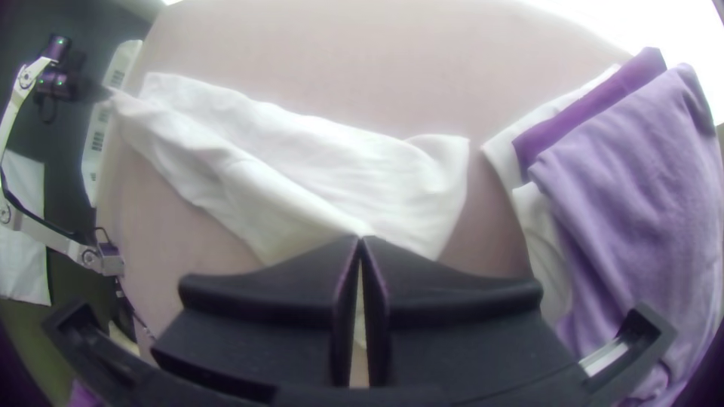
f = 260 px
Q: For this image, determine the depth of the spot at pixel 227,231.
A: 281 millimeters
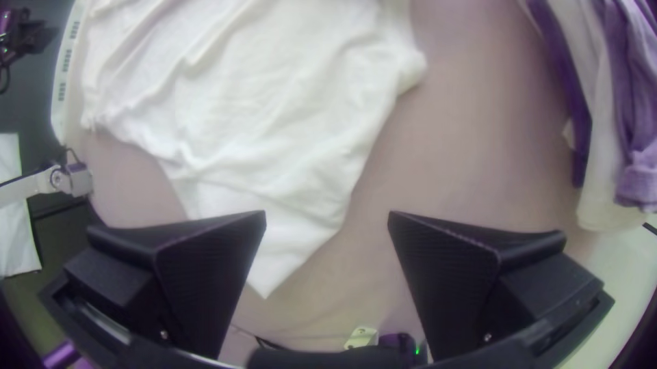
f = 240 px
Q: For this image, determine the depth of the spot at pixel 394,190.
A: 187 millimeters
